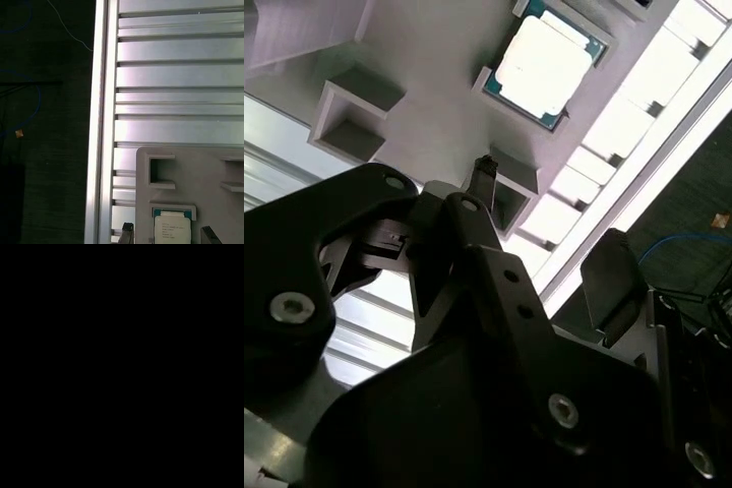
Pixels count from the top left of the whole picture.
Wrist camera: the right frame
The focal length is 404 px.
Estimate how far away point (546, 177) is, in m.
0.27
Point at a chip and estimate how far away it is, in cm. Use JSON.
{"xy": [544, 64], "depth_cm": 21.7}
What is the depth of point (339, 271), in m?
0.10
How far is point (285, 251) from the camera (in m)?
0.07
